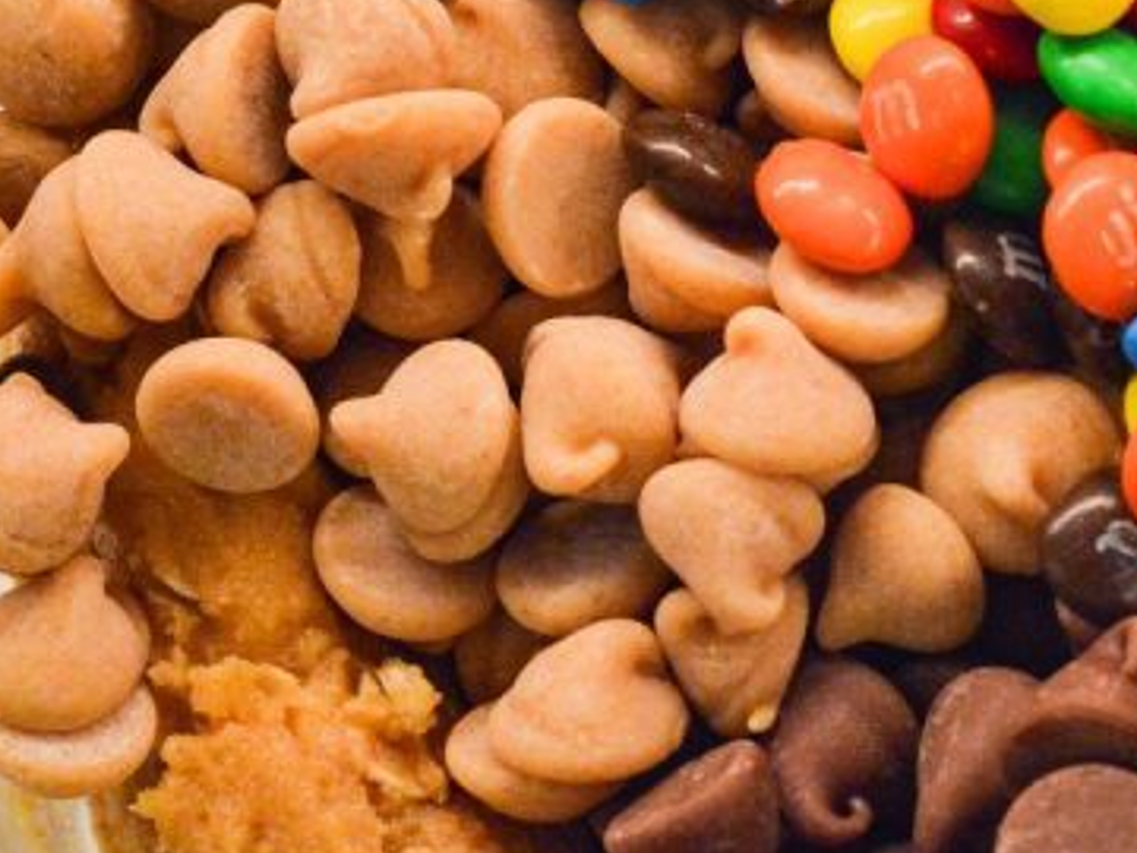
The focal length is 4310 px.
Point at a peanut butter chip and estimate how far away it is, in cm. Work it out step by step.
Location: (396, 150)
Opposite edges: (292, 159), (494, 134)
Span in the image = √((494 − 292)² + (159 − 134)²) = 204 px
True span ≈ 1.1 cm
Depth = focal length × true span / span in the image = 4310 × 1.1 / 204 = 23.2 cm
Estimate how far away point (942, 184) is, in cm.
24.0
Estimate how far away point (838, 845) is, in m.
0.23
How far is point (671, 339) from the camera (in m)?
0.24
